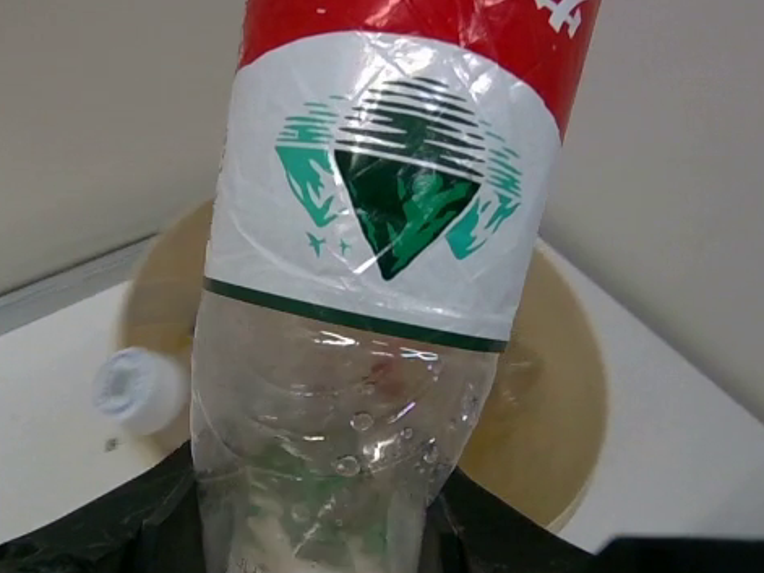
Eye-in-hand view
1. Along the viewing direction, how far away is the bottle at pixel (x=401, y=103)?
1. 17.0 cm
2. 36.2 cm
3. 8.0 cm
3.
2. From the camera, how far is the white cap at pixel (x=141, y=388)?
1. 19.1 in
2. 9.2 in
2.
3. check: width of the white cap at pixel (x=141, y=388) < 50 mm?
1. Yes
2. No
1.
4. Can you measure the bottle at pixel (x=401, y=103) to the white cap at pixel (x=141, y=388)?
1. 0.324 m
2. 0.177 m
2.
